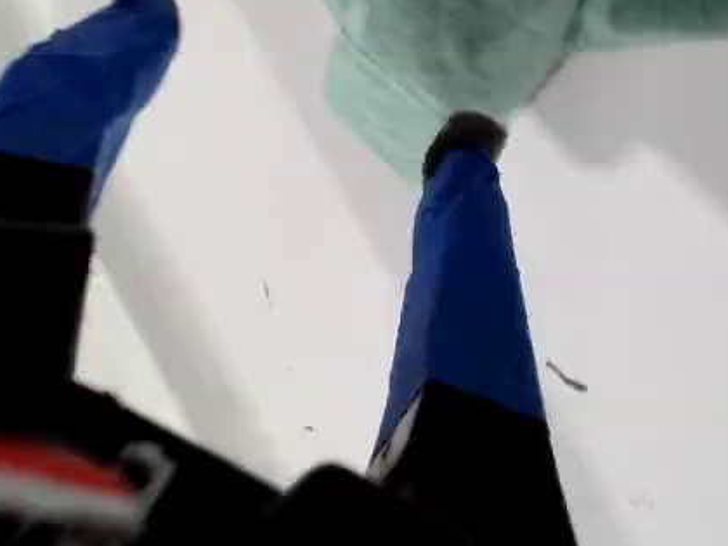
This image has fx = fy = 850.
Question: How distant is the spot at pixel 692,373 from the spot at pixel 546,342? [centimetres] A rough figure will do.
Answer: 4 centimetres.

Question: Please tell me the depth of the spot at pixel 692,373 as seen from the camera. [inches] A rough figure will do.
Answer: 8 inches.

